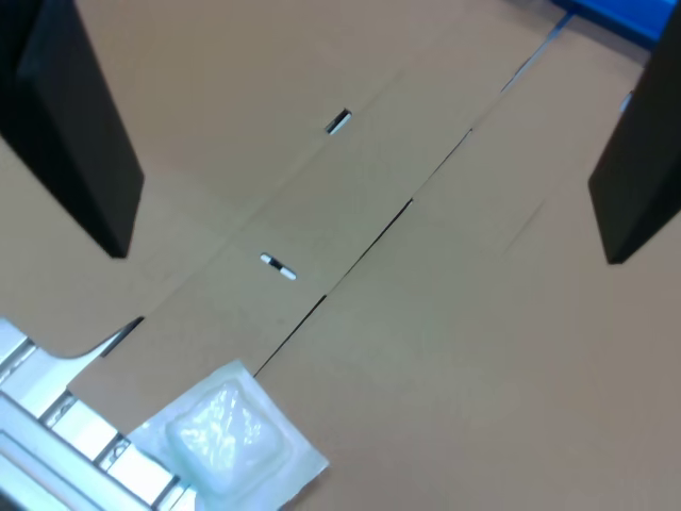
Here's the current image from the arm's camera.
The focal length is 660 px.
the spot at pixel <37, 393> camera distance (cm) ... 36
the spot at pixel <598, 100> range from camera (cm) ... 51
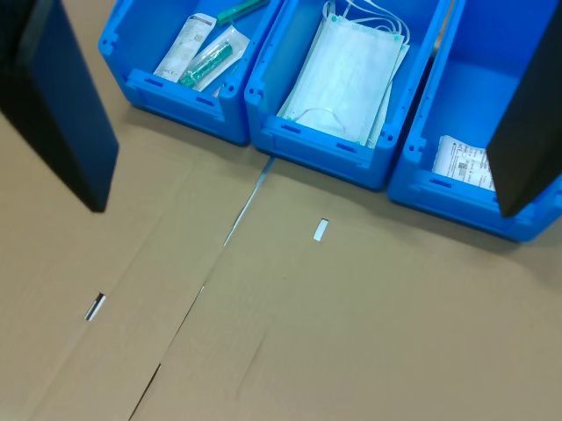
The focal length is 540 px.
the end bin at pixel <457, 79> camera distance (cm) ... 64
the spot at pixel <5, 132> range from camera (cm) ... 60
